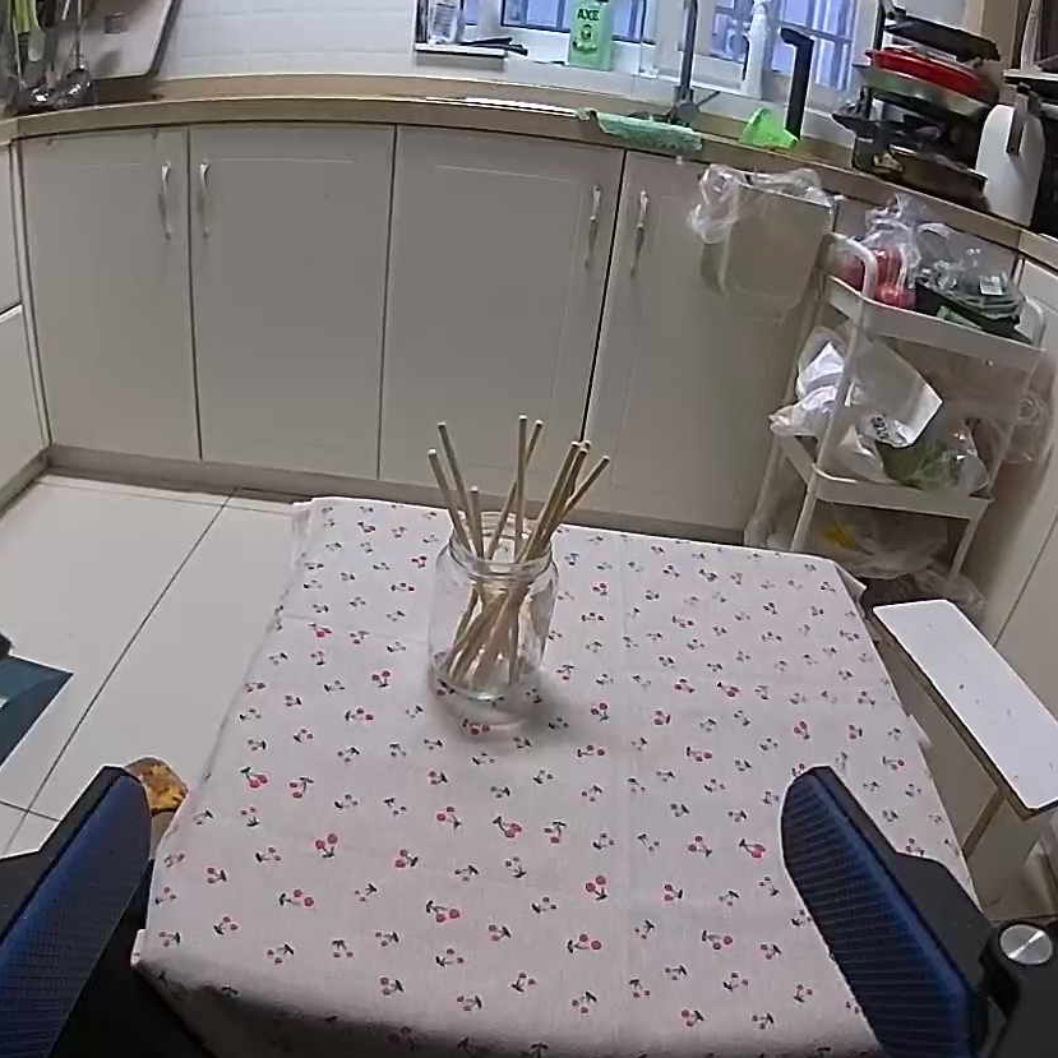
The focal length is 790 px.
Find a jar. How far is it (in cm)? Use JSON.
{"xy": [491, 603], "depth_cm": 51.3}
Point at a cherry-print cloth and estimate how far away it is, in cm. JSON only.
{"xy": [548, 902], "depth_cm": 42.0}
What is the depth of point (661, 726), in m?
0.55
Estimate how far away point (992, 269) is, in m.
0.96
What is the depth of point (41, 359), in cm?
144.3
